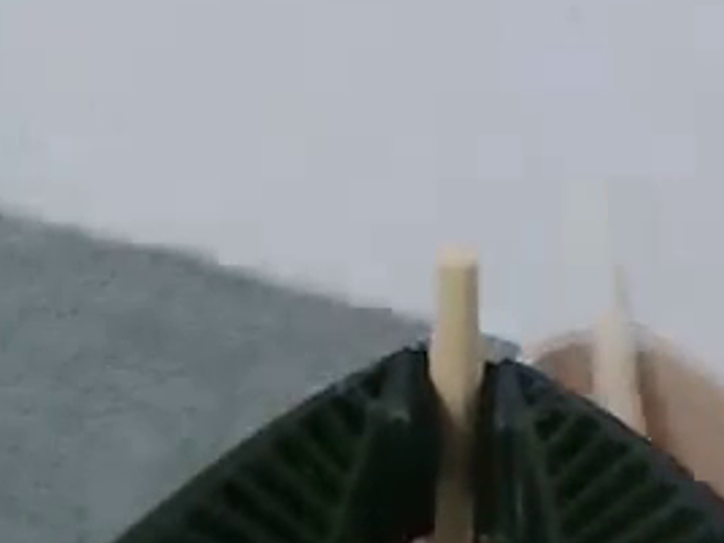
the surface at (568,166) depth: 39 centimetres
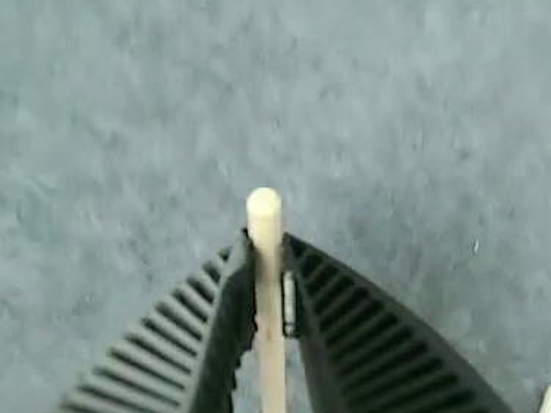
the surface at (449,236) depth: 29 centimetres
